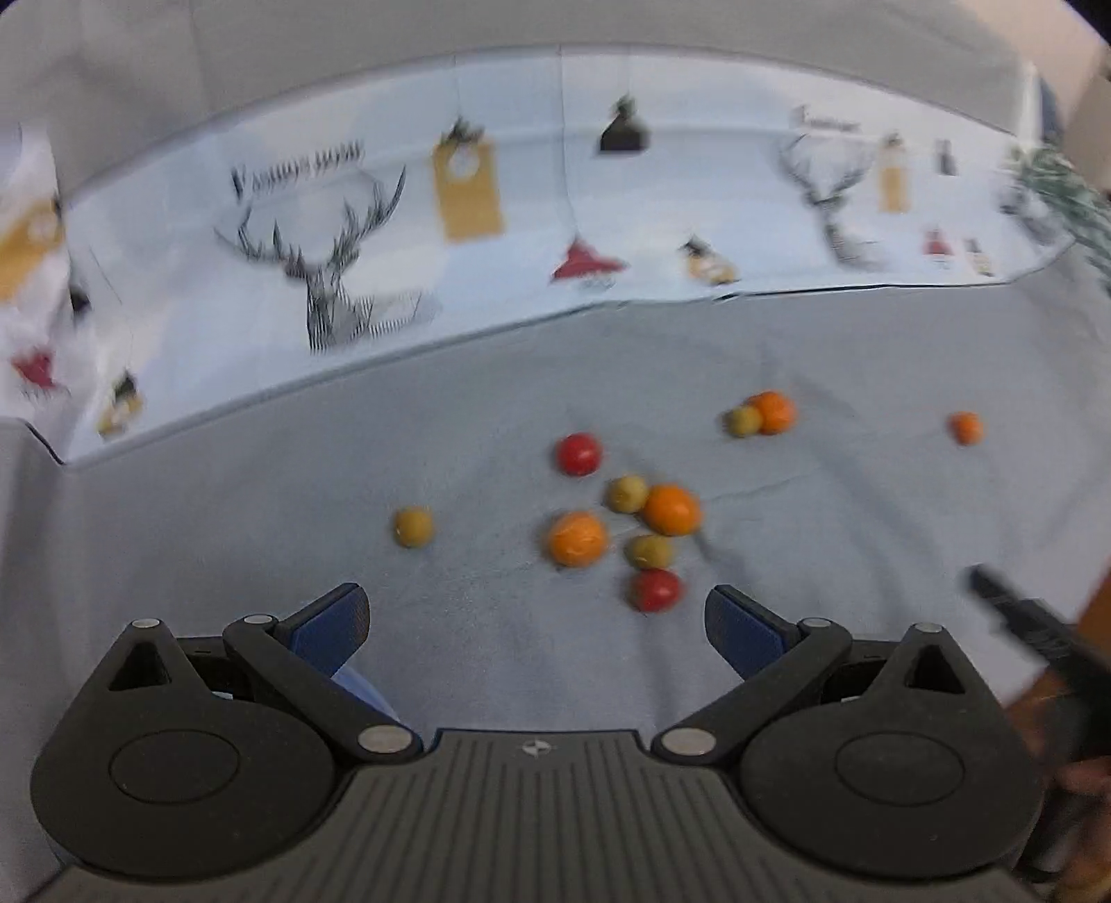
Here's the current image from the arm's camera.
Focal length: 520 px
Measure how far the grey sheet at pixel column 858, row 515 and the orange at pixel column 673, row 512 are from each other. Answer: Approx. 18.3 centimetres
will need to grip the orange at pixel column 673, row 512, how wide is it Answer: Approx. 4.3 centimetres
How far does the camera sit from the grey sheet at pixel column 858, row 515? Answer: Approx. 38.2 centimetres
